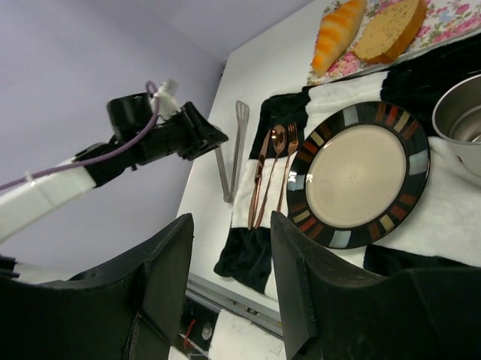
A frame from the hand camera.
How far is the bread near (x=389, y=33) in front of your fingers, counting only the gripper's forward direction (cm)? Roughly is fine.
38 cm.
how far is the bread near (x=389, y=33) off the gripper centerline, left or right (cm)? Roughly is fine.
Right by 23 cm.
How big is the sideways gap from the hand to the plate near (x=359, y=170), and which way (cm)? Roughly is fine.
Right by 17 cm.
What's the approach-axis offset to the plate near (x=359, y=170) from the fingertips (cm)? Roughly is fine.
20 cm.
